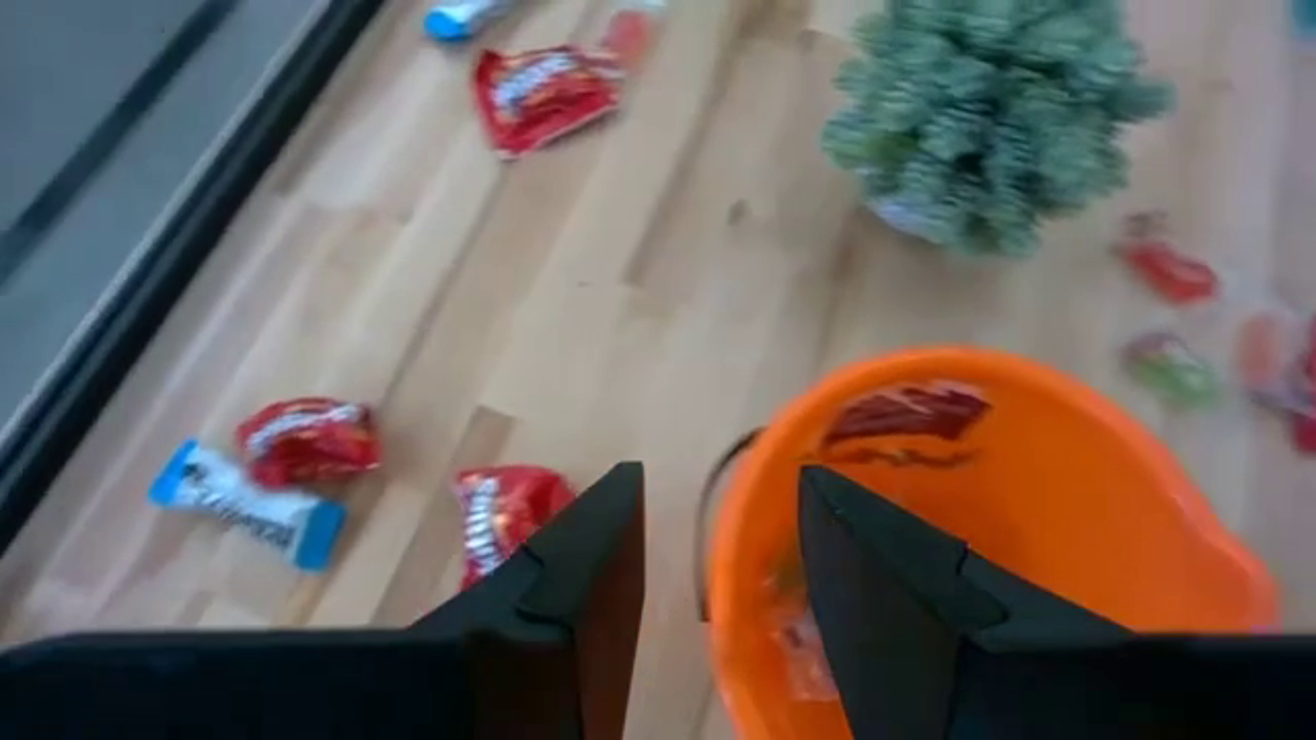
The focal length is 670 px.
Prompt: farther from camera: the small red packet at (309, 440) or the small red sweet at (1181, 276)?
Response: the small red sweet

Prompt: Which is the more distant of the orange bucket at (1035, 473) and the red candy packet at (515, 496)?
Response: the red candy packet

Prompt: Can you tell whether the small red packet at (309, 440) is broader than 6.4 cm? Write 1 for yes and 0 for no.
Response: 0

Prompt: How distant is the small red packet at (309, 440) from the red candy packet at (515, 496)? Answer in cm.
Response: around 10.3 cm

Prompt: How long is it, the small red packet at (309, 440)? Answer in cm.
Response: around 6.5 cm

